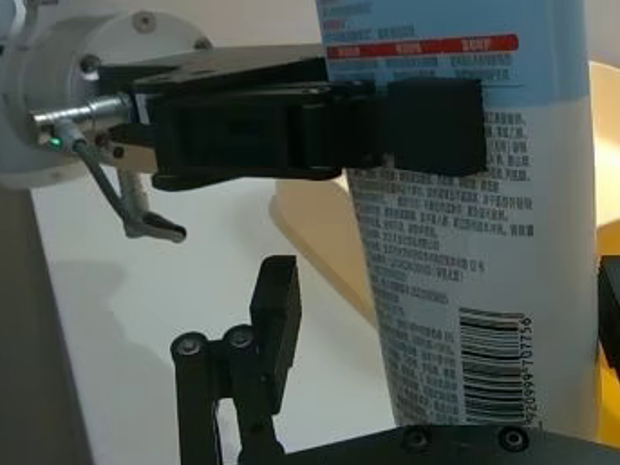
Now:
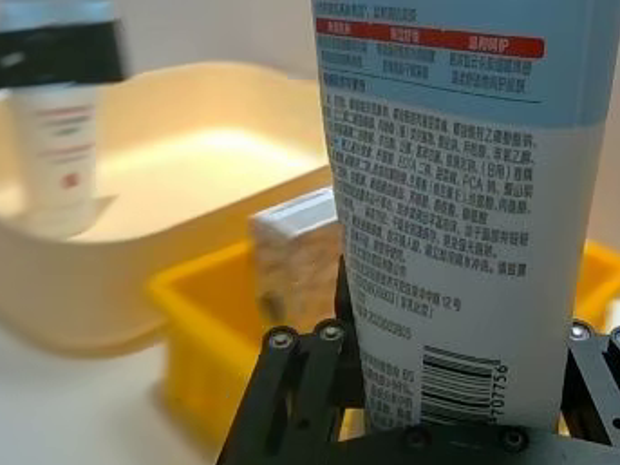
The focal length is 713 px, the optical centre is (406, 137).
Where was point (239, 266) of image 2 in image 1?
hidden
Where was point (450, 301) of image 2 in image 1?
moved
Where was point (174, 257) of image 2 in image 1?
hidden
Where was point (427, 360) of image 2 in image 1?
moved
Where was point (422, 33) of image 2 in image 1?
moved
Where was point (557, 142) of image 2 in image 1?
moved
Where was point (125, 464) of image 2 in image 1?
out of view
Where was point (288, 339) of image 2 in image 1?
on the gripper
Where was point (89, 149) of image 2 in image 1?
hidden
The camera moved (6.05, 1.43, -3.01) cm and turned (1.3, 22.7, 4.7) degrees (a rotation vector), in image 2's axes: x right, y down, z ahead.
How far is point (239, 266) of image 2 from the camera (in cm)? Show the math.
Same point in image 1: hidden, so can't triangulate
Depth by eye ≈ 40.1 cm
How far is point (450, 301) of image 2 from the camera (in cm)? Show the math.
Same point in image 1: it moved, so can't triangulate
Depth by eye ≈ 12.5 cm
